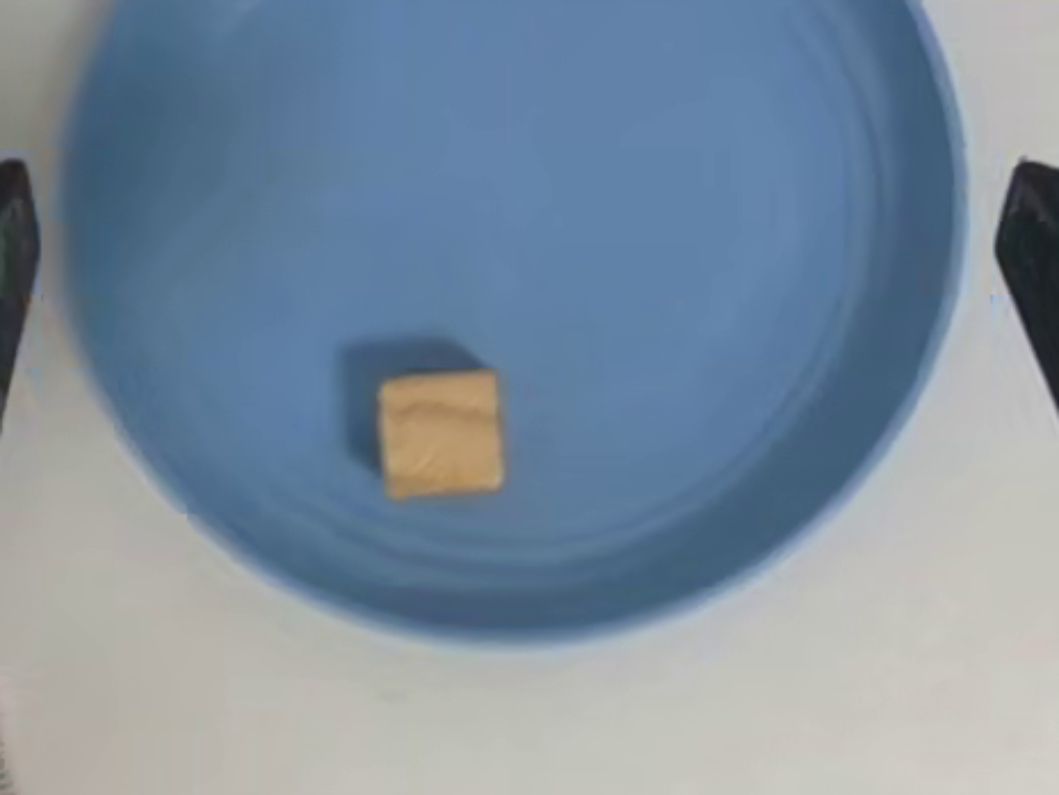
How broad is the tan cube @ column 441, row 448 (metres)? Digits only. 0.026
